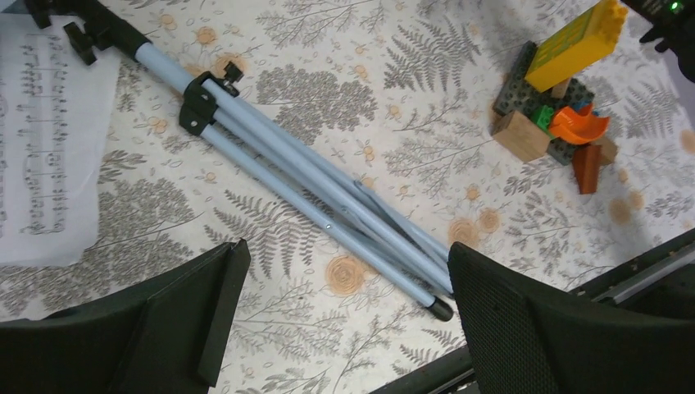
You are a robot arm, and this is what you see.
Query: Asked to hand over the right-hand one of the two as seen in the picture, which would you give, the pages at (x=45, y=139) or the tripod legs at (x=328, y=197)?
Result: The tripod legs
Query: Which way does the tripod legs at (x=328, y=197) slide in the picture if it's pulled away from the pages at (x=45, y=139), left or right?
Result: Right
